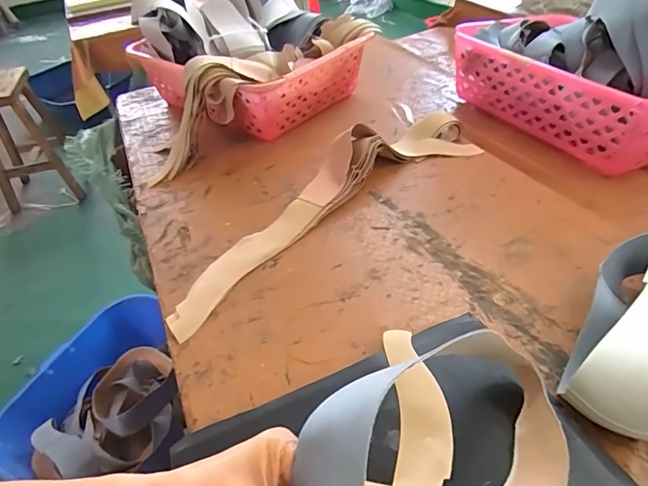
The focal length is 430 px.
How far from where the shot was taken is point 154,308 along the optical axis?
119.5 centimetres

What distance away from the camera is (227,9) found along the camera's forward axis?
861mm

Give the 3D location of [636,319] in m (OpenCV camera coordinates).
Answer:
(0.272, 0.066, 0.375)

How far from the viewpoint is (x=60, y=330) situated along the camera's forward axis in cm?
134.0

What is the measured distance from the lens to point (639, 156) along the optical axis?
1.909 ft

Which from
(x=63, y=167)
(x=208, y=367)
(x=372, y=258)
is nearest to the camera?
(x=208, y=367)

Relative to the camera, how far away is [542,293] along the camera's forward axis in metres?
0.476

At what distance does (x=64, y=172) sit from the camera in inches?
71.59

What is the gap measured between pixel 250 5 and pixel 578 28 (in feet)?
2.077

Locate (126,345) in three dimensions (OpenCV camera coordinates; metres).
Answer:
(-0.522, 0.272, 1.139)

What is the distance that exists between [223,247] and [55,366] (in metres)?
0.808

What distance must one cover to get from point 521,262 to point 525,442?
24.1 cm

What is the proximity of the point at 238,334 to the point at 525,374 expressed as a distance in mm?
288

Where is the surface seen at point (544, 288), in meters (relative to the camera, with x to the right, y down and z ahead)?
(0.245, 0.051, 0.480)

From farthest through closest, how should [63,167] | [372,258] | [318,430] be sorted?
1. [63,167]
2. [372,258]
3. [318,430]

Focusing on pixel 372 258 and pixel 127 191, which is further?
pixel 127 191

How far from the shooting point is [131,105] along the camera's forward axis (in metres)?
0.926

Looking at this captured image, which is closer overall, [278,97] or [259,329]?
[259,329]

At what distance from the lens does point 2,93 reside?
4.808 ft

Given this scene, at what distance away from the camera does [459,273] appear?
0.509 metres

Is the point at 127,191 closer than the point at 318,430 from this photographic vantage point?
No

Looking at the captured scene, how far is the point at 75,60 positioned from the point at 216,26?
2.101ft

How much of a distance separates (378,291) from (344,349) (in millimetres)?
88
